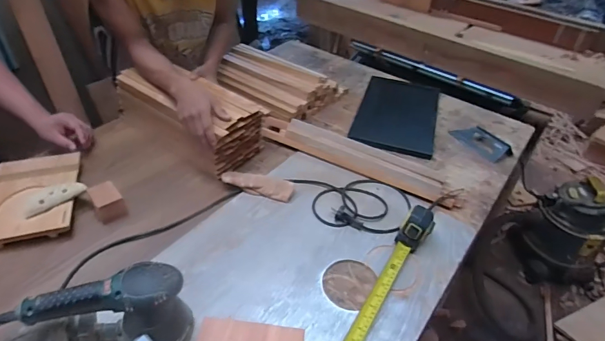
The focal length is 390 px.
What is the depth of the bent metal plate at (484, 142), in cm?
113.2
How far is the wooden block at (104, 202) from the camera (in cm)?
84.5
